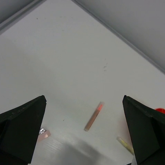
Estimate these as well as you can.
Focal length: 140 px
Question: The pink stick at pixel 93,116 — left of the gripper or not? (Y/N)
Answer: N

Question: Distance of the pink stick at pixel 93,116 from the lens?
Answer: 44.5 centimetres

